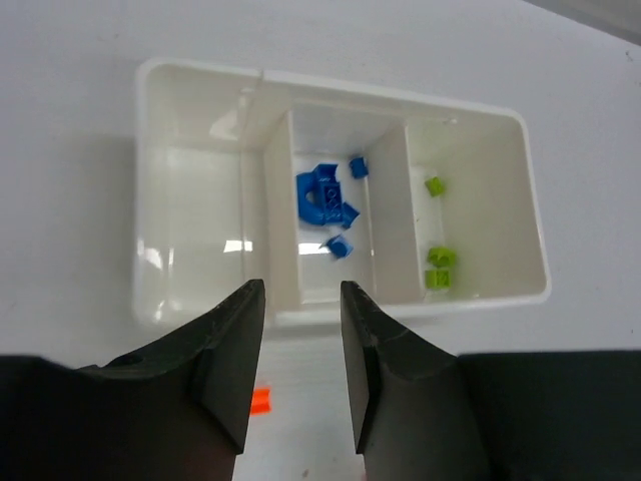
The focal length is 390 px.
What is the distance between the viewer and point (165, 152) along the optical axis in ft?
0.90

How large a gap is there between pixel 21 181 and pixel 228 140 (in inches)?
5.33

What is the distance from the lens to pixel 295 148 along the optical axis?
309 mm

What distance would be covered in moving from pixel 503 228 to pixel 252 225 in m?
0.19

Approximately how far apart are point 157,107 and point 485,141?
241 mm

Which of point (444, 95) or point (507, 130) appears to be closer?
point (507, 130)

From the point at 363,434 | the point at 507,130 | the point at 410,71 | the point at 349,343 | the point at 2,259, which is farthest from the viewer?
the point at 410,71

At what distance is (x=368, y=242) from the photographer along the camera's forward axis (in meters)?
0.33

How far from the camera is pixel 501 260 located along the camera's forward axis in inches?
11.98

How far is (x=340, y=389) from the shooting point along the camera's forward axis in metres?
0.30

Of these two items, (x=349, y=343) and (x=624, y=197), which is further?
(x=624, y=197)

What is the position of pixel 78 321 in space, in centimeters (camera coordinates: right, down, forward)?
(-15.7, 4.8, 24.9)

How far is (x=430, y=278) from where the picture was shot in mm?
341

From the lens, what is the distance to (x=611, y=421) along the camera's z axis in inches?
1.22

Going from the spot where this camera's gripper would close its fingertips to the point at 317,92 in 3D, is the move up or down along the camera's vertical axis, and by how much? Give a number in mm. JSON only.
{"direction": "up", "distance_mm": 109}

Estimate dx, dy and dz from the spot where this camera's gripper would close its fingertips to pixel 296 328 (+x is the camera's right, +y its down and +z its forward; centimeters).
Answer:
(-1.4, 4.6, 15.0)

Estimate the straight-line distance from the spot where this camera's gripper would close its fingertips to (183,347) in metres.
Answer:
0.07

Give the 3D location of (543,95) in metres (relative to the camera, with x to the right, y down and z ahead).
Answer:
(0.254, -0.174, 0.448)

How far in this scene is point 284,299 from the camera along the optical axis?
257 mm

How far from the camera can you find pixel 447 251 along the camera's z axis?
340mm

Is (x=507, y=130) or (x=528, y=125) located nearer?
(x=507, y=130)

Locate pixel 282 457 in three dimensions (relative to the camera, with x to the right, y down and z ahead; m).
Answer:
(-0.029, 0.152, 0.280)

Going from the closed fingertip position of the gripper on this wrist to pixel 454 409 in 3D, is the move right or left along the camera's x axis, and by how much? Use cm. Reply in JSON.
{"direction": "right", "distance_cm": 1.9}

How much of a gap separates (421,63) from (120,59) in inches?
10.67

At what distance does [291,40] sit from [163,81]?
0.17 m

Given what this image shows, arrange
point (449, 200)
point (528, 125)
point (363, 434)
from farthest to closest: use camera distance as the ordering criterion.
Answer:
point (528, 125) → point (449, 200) → point (363, 434)

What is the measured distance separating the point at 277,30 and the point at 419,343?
33.0 centimetres
